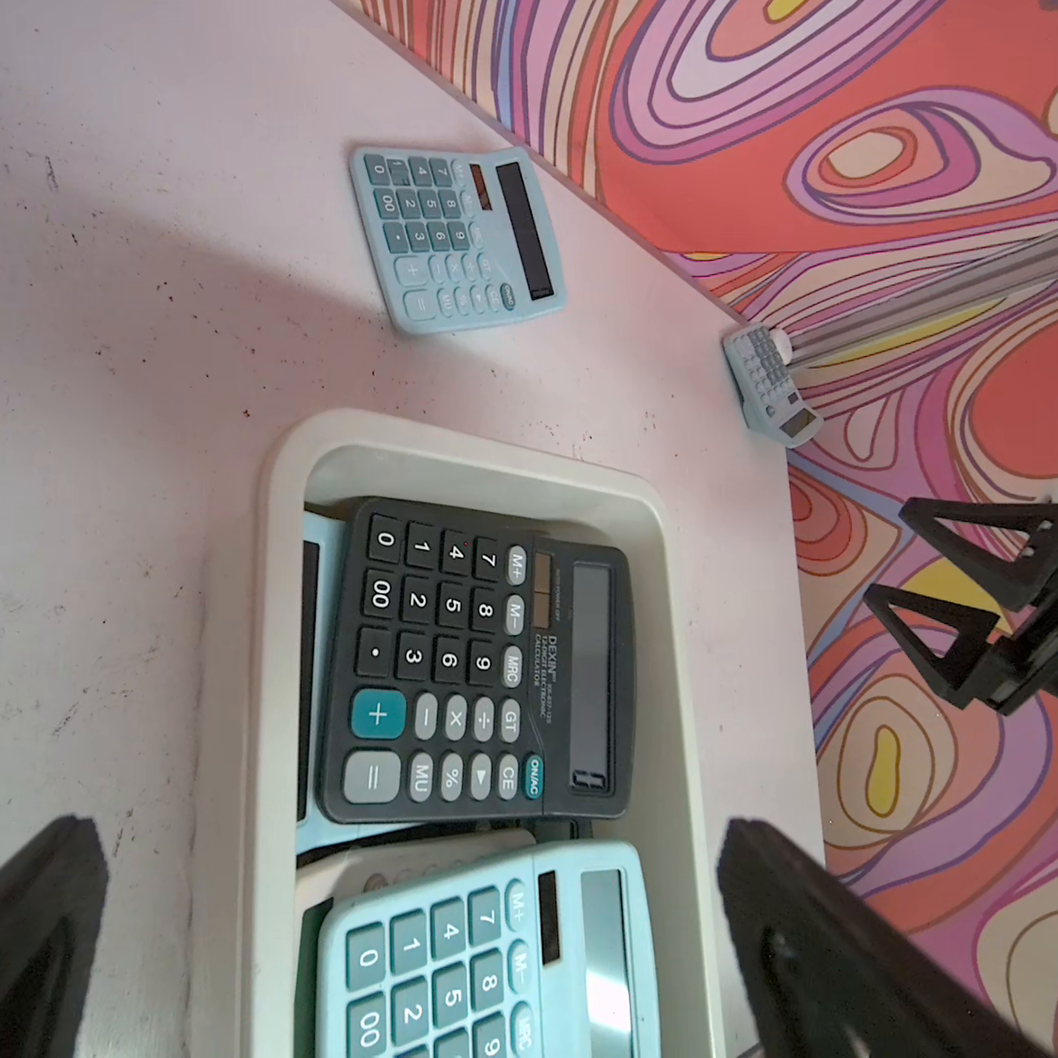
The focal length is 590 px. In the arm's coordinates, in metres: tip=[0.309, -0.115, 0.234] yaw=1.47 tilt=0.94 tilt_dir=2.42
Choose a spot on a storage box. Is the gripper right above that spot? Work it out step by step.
Storage box: at (347, 453)
Where the gripper would land: (256, 789)
Offset right in the picture ~ 0.025 m
Offset up in the picture ~ 0.094 m
Picture right, in the arm's axes = (cos(yaw), sin(yaw)) = (cos(1.47), sin(1.47)) = (0.101, 0.995)
Picture up, in the arm's axes = (-sin(yaw), cos(yaw)) = (-0.995, 0.101)
Move = offset right * picture right + offset up * picture up = 0.025 * (0.101, 0.995) + 0.094 * (-0.995, 0.101) = (-0.091, 0.034) m
New position = tip + move = (0.309, -0.115) + (-0.091, 0.034) = (0.218, -0.081) m
Distance to move = sqrt((-0.091)**2 + 0.034**2) = 0.097 m
Lined up (within 0.02 m)? 0.097 >= 0.02, so no
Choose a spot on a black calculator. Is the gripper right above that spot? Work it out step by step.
Black calculator: at (477, 718)
Where the gripper would land: (256, 789)
Offset right in the picture ~ 0.108 m
Offset up in the picture ~ 0.012 m
Picture right, in the arm's axes = (cos(yaw), sin(yaw)) = (cos(1.47), sin(1.47)) = (0.101, 0.995)
Picture up, in the arm's axes = (-sin(yaw), cos(yaw)) = (-0.995, 0.101)
Move = offset right * picture right + offset up * picture up = 0.108 * (0.101, 0.995) + 0.012 * (-0.995, 0.101) = (-0.001, 0.109) m
New position = tip + move = (0.309, -0.115) + (-0.001, 0.109) = (0.308, -0.006) m
Distance to move = sqrt((-0.001)**2 + 0.109**2) = 0.109 m
Lined up (within 0.02 m)? 0.109 >= 0.02, so no
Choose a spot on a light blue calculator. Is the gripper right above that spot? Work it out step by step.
Light blue calculator: at (453, 211)
Where the gripper would land: (256, 789)
Offset right in the picture ~ 0.160 m
Offset up in the picture ~ 0.325 m
Picture right, in the arm's axes = (cos(yaw), sin(yaw)) = (cos(1.47), sin(1.47)) = (0.101, 0.995)
Picture up, in the arm's axes = (-sin(yaw), cos(yaw)) = (-0.995, 0.101)
Move = offset right * picture right + offset up * picture up = 0.160 * (0.101, 0.995) + 0.325 * (-0.995, 0.101) = (-0.307, 0.192) m
New position = tip + move = (0.309, -0.115) + (-0.307, 0.192) = (0.002, 0.077) m
Distance to move = sqrt((-0.307)**2 + 0.192**2) = 0.362 m
Lined up (within 0.02 m)? 0.362 >= 0.02, so no
